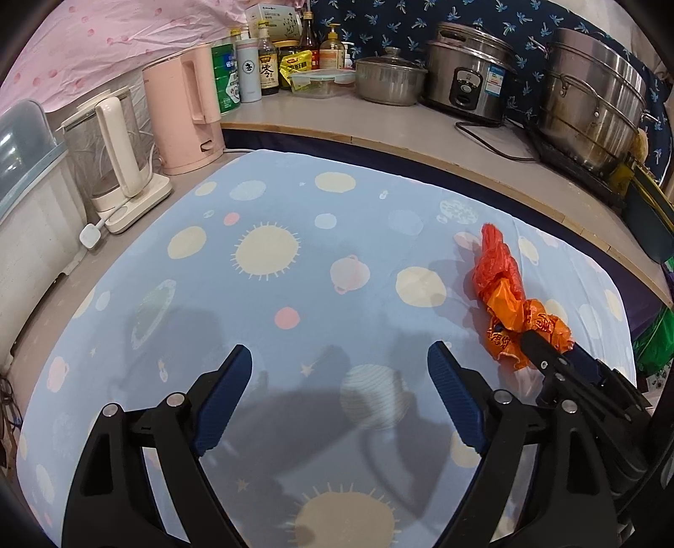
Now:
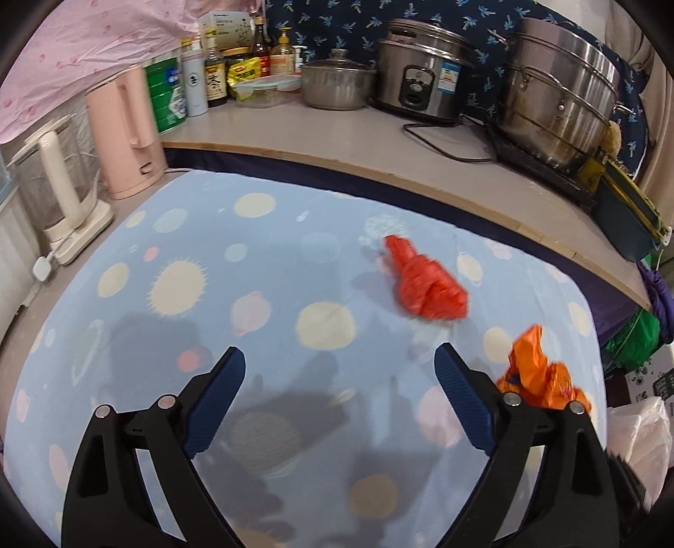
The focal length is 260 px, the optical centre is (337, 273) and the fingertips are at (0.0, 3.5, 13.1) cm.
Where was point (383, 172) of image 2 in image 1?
[449, 163]
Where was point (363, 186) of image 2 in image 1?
[430, 174]
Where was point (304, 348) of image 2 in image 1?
[404, 305]
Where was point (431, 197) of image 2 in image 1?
[490, 188]
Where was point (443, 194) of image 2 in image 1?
[501, 186]
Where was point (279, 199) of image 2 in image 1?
[358, 178]
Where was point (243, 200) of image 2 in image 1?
[323, 177]
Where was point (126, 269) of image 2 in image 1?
[202, 232]
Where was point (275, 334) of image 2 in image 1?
[375, 293]
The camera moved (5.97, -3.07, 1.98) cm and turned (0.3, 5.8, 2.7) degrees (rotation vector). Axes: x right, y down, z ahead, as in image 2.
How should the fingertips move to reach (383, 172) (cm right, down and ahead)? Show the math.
Same point in image 1: (449, 163)
Lens distortion: too large to triangulate
Depth ≈ 32.4 cm
Right of the camera ≈ 6.0 cm
Down from the camera ≈ -13.4 cm
Offset = (right, down, depth) − fingertips = (6.0, -13.4, 32.4) − (0.0, 3.5, 13.1) = (6.0, -16.9, 19.3) cm
Would closing now pinch that exact spot? no
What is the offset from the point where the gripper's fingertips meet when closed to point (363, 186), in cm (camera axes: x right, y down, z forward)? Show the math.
Same point in image 1: (430, 174)
Lens distortion: too large to triangulate
Depth ≈ 34.0 cm
Right of the camera ≈ 3.5 cm
Down from the camera ≈ -11.9 cm
Offset = (right, down, depth) − fingertips = (3.5, -11.9, 34.0) − (0.0, 3.5, 13.1) = (3.5, -15.4, 20.9) cm
Would closing now pinch that exact spot? no
